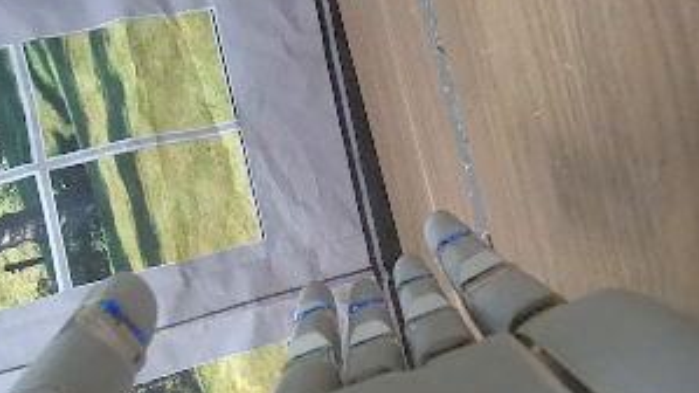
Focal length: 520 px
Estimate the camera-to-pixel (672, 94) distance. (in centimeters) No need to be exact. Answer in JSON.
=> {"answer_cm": 15}
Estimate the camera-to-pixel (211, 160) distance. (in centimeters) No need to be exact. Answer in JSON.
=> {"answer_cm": 55}
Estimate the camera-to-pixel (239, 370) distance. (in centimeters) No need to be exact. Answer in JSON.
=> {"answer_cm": 52}
